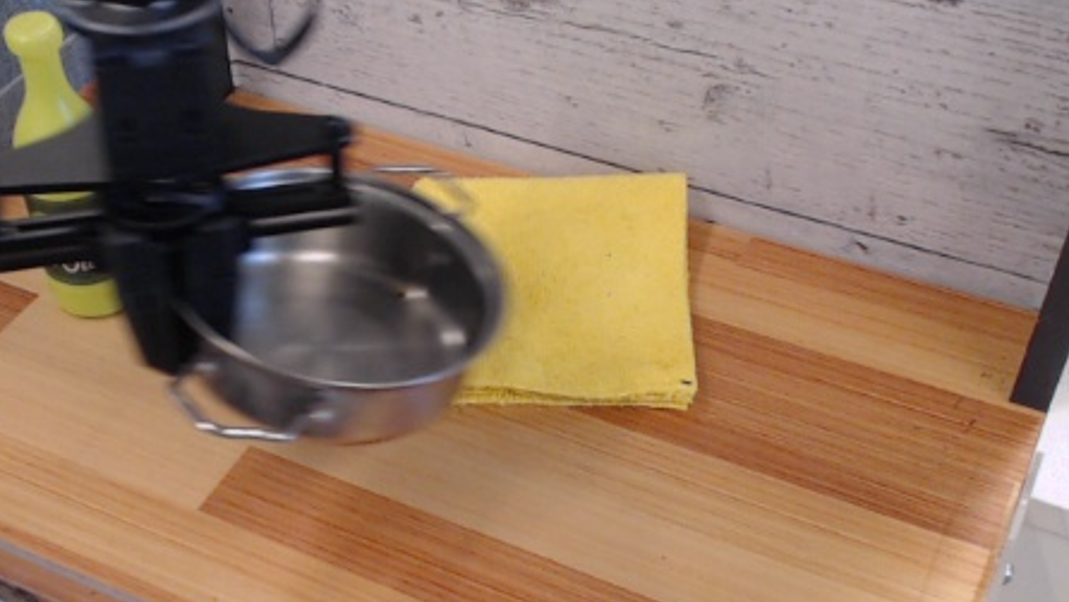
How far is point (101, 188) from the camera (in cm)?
36.9
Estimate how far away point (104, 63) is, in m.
0.347
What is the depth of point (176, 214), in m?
0.388
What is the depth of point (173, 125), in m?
0.362
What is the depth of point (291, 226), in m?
0.398
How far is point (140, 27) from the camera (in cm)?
33.5
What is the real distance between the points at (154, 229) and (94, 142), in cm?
2.7
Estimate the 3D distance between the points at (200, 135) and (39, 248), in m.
0.055
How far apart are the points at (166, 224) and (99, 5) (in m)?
0.065
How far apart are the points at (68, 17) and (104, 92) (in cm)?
2.0
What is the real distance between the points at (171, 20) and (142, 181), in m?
0.048
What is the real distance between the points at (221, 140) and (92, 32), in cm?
4.5
